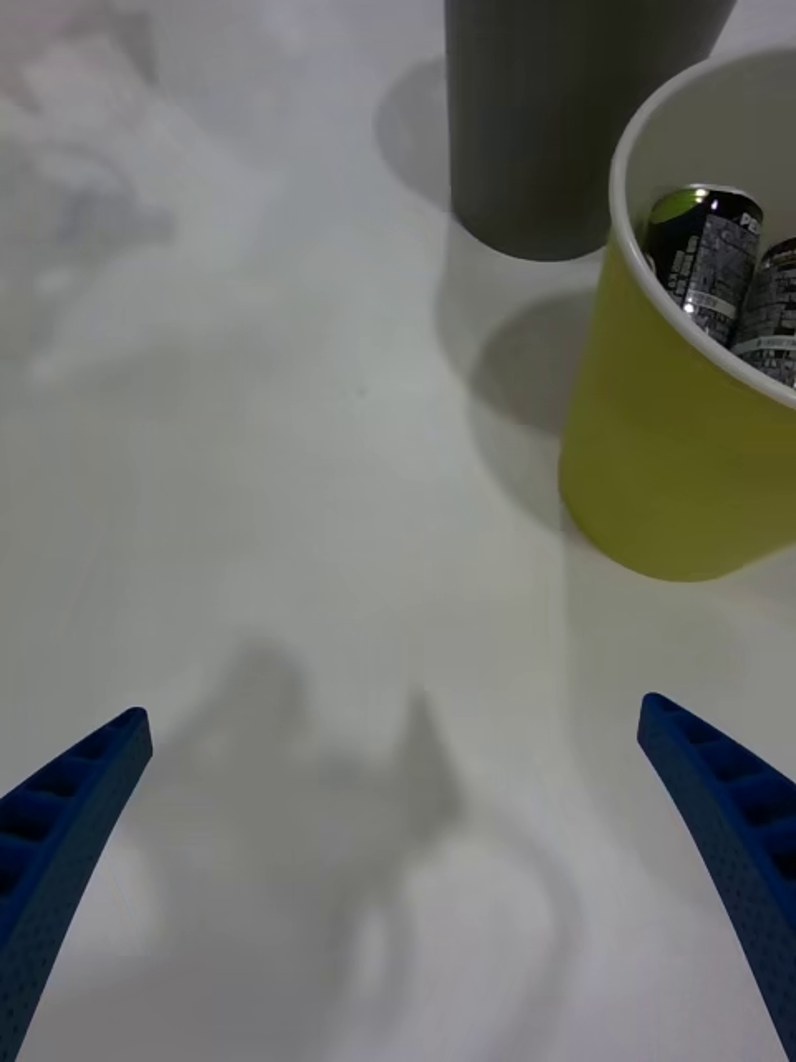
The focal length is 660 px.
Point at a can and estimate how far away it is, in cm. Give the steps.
Pixel: (705, 253)
Opposite edges: (645, 238), (751, 273)
Size in the image = sqrt((751 - 645)^2 + (273 - 238)^2) = 112 px
Real size: about 5.1 cm
Distance from the camera = focal length * real size / size in the image = 660 * 5.1 / 112 = 30.1 cm
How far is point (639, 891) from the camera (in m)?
0.361
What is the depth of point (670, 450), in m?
0.292
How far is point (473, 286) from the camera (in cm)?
52.2
